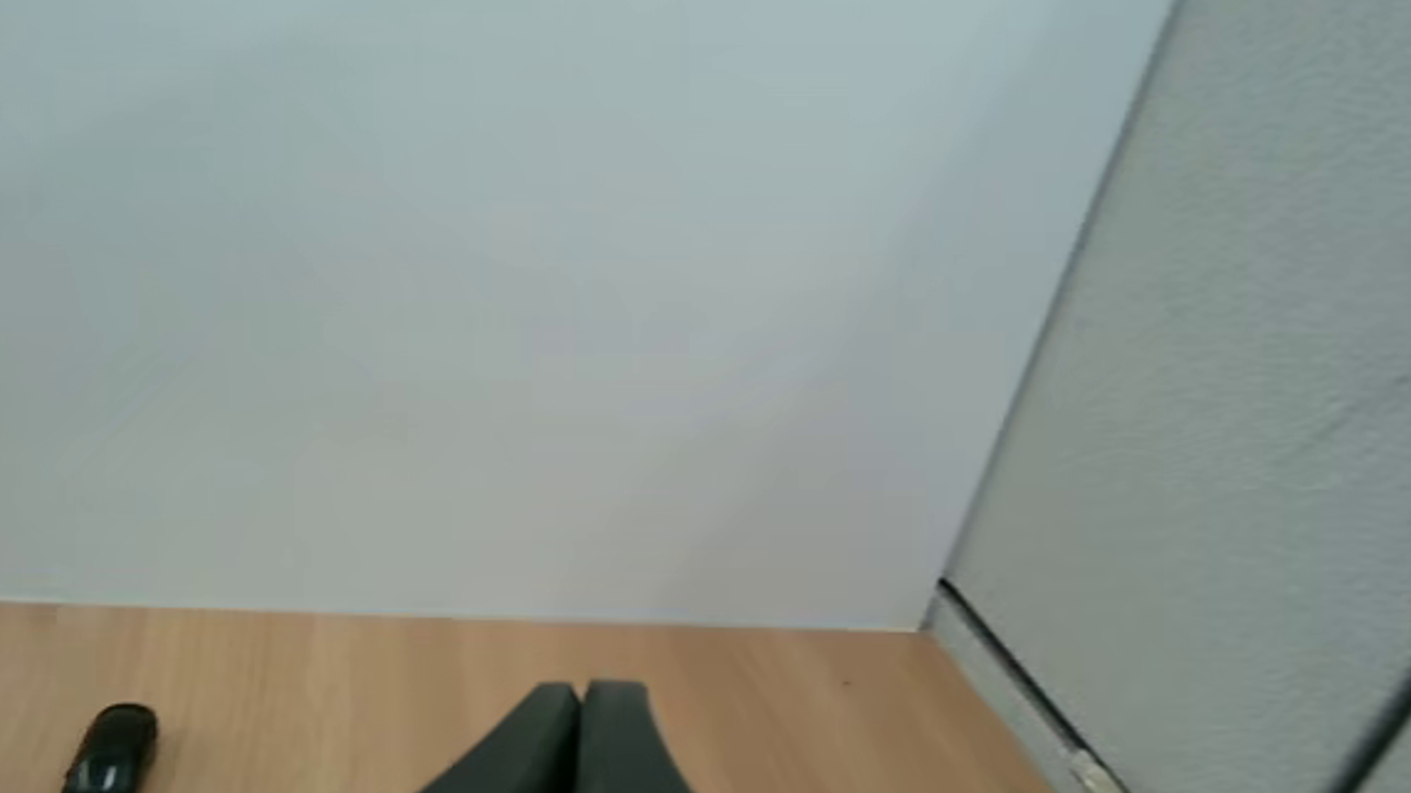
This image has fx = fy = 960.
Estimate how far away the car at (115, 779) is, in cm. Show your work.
Actual span ≈ 2.8 cm
Endpoints: (73, 765), (139, 788)
Span in pixels = √((139 − 73)² + (788 − 765)²) = 70 px
Distance from the camera = focal length × actual span / span in pixels = 960 × 2.8 / 70 = 38.4 cm
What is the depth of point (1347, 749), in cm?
41.0
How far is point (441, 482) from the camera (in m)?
0.529
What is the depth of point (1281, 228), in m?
0.446
